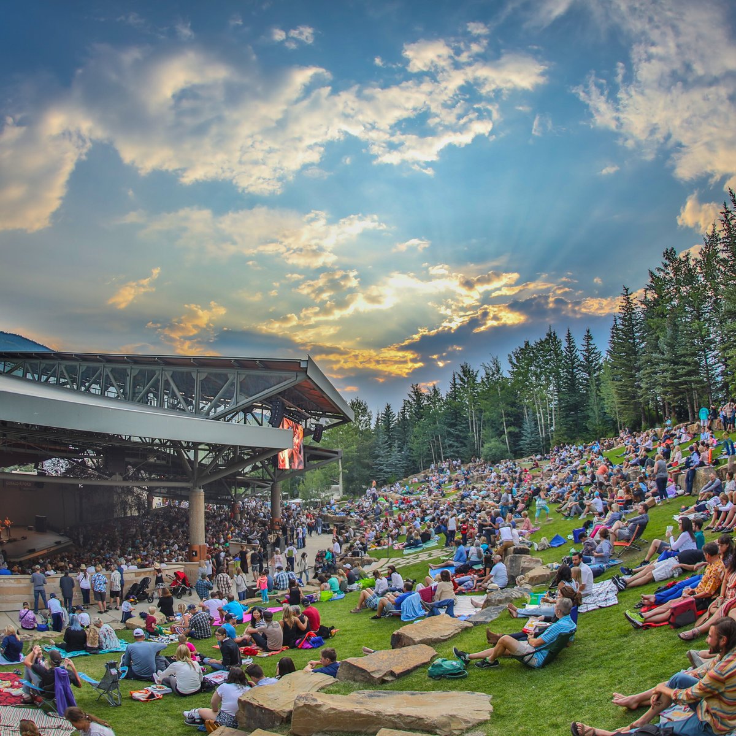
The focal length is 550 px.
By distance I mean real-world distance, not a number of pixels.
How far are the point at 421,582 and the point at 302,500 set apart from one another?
4833cm

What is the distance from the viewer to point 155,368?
1184 inches

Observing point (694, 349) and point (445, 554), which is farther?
point (694, 349)

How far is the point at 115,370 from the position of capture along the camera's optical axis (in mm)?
32625

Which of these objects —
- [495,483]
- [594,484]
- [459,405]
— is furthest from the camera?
[459,405]

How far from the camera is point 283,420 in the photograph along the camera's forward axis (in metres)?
29.7

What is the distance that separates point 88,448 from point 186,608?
17473 mm

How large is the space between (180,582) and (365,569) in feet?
22.2

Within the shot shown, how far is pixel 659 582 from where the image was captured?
9.41 m

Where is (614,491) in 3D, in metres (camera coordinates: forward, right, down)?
(19.38, 8.65, 4.33)

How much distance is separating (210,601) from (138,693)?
5.16 metres

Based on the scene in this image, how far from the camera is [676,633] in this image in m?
7.12

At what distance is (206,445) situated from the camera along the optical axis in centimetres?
2805

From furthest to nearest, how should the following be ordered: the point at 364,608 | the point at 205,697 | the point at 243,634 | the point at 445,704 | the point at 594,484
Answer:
the point at 594,484 → the point at 364,608 → the point at 243,634 → the point at 205,697 → the point at 445,704

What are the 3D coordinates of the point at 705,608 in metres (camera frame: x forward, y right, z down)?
(7.32, 4.46, 3.18)

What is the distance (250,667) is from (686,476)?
47.8 ft

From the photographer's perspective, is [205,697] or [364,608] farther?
[364,608]

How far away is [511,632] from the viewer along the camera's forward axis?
909 centimetres

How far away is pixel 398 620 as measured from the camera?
12.4m

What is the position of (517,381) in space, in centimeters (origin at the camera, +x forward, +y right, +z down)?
(6669, 1808, 166)

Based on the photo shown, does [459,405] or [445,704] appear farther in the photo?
[459,405]

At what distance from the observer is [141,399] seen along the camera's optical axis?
101ft

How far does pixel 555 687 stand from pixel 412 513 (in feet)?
88.0
